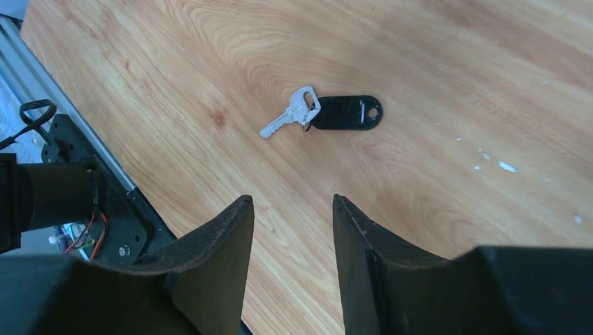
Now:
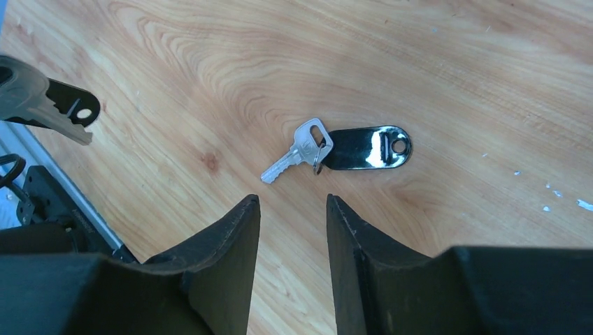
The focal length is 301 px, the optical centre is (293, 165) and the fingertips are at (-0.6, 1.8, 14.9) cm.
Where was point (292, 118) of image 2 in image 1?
[290, 85]
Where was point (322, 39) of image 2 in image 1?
[319, 19]
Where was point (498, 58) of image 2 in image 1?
[454, 46]
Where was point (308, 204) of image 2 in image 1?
[296, 157]
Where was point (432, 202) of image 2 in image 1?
[394, 158]
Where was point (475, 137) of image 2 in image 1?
[431, 109]
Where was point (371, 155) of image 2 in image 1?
[350, 118]
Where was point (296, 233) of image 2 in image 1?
[285, 181]
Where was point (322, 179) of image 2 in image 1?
[309, 136]
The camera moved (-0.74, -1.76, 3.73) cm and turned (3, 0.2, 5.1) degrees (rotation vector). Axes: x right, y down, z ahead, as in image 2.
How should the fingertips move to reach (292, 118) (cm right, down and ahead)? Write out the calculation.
Match in image 1: (290, 85)
Lens distortion: small
Without the rotation = (290, 85) rotated by (-3, -0.2, -5.1) degrees = (283, 102)
Shift in y = 102 - 118 = -16 px
Pixels from centre = 102 - 165 = -63 px
Depth = (focal length · move down - pixels from centre · move ahead) / shift = (301 · (-1.76) - (-63) · 3.73) / (-16) = (-529.76 - (-234.99)) / (-16) = -294.77 / (-16) = 18.4 cm
Right of the camera = (x - centre x) · depth / focal length = (292 - 293) · 18.4 / 301 = -0.1 cm
Down from the camera = (y - centre y) · depth / focal length = (118 - 165) · 18.4 / 301 = -2.9 cm
From the fingertips = (right, down, depth) - fingertips = (-0.1, -2.9, 18.4) - (-0.6, 1.8, 14.9) = (0.5, -4.7, 3.5) cm
Would the fingertips close on that exact spot? no
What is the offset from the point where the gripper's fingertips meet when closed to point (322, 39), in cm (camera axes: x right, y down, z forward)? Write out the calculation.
Match in image 1: (319, 19)
Lens distortion: small
Without the rotation = (319, 19) rotated by (-3, -0.2, -5.1) degrees = (305, 36)
Shift in x = 305 - 322 = -17 px
Pixels from centre = 305 - 293 = 12 px
Depth = (focal length · move right - pixels from centre · move ahead) / shift = (301 · (-0.74) - 12 · 3.73) / (-17) = (-222.74 - 44.76) / (-17) = -267.5 / (-17) = 15.7 cm
Right of the camera = (x - centre x) · depth / focal length = (322 - 293) · 15.7 / 301 = 1.5 cm
Down from the camera = (y - centre y) · depth / focal length = (39 - 165) · 15.7 / 301 = -6.6 cm
From the fingertips = (right, down, depth) - fingertips = (1.5, -6.6, 15.7) - (-0.6, 1.8, 14.9) = (2.1, -8.4, 0.8) cm
Would the fingertips close on that exact spot? no
